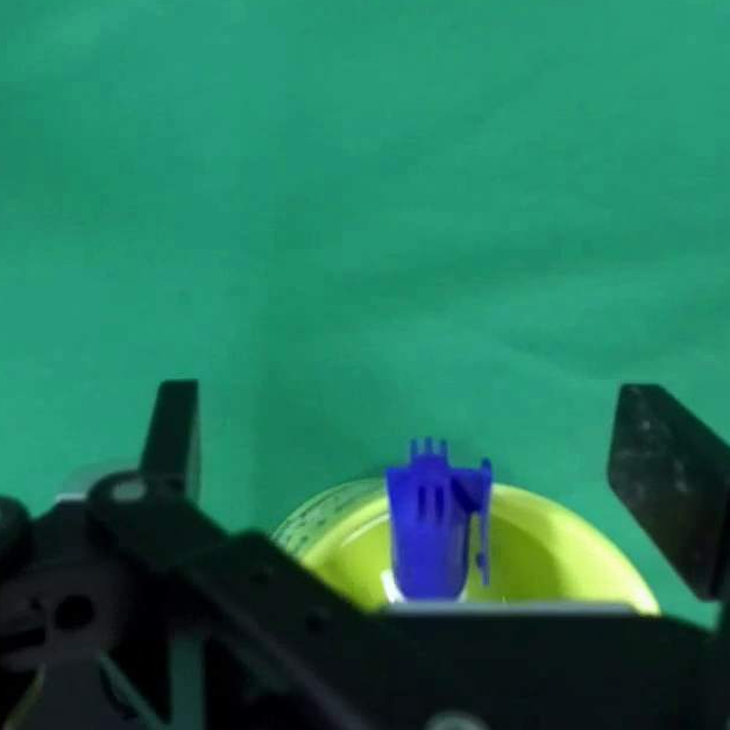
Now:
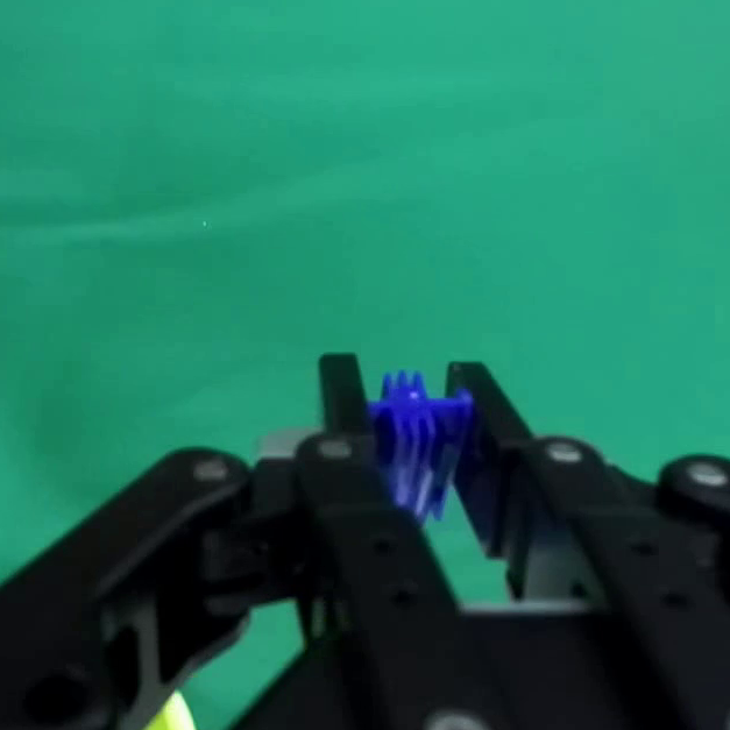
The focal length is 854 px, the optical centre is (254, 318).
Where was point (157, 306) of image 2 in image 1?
[395, 5]
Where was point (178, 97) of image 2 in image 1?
out of view
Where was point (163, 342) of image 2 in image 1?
[415, 55]
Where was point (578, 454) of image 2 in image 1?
on the gripper
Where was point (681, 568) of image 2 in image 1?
on the gripper
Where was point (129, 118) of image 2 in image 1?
out of view
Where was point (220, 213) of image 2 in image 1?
out of view
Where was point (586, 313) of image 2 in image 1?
out of view
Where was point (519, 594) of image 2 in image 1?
on the gripper
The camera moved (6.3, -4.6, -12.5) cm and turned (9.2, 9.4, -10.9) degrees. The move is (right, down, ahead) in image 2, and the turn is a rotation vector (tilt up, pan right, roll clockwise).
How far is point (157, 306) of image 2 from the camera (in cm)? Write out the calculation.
In image 1: (395, 5)
Lens distortion: small
Without the rotation = (395, 5) rotated by (-9.2, -9.4, 10.9) degrees = (292, 174)
Disparity in x = 292 - 157 = 135 px
Pixels from centre = 292 - 254 = 38 px
Depth = (focal length · move right - pixels from centre · move ahead) / disparity = (854 · 6.3 - 38 · (-12.5)) / 135 = (5380.2 - (-475)) / 135 = 5855.2 / 135 = 43.4 cm
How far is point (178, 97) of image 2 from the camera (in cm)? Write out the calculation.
In image 1: out of view, so can't triangulate
Depth by eye ≈ 47.4 cm
